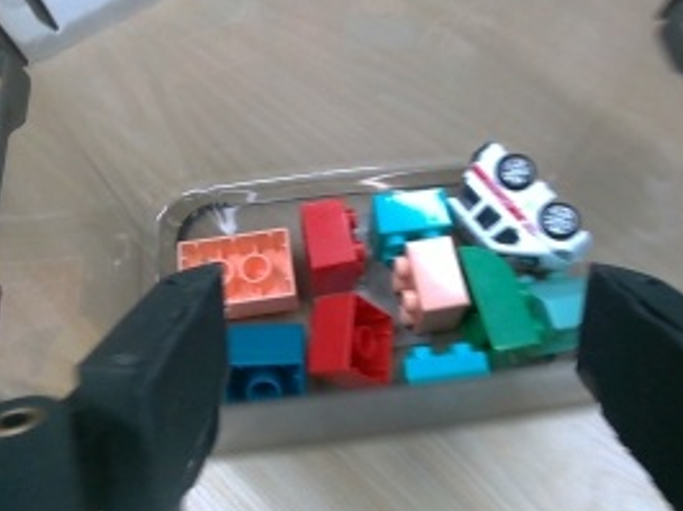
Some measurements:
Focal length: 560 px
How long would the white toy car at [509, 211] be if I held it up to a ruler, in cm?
The physical length of the white toy car at [509, 211] comes to roughly 6 centimetres.
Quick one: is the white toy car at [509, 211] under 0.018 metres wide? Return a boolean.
false
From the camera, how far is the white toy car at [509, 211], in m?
The white toy car at [509, 211] appears at a camera distance of 0.24 metres.
